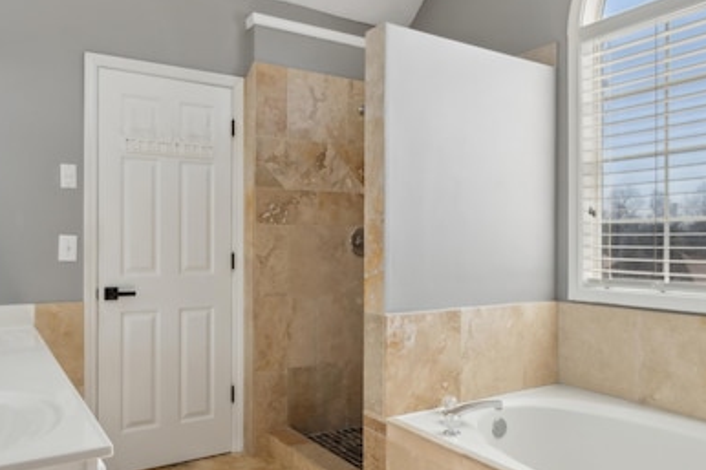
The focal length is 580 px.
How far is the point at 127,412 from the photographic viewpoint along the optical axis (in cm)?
282

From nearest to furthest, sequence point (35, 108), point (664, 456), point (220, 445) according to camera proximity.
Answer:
point (664, 456)
point (35, 108)
point (220, 445)

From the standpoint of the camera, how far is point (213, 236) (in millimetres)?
3069

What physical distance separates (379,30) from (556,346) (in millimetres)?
1633

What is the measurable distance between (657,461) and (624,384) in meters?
0.38

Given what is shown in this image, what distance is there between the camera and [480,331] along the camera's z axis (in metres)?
2.45

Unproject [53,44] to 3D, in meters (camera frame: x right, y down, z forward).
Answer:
(-1.37, -0.87, 2.62)

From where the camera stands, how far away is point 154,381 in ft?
9.51

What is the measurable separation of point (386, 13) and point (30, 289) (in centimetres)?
248

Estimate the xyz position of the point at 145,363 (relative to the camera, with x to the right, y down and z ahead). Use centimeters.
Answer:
(-105, 65, 287)

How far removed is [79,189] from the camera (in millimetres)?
2673

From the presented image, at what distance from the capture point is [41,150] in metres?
2.59

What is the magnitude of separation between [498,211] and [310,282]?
1.19m

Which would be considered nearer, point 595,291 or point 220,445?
point 595,291

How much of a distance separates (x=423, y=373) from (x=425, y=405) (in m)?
0.12

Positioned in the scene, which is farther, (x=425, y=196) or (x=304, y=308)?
(x=304, y=308)

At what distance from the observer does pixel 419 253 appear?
228 centimetres

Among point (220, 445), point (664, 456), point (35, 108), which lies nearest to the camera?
point (664, 456)

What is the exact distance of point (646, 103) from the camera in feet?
8.07

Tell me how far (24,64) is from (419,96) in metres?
1.76

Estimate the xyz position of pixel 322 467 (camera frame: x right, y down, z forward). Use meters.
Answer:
(-0.14, 1.08, 2.66)

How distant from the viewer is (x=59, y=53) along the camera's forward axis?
2633 mm

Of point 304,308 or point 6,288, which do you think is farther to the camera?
point 304,308
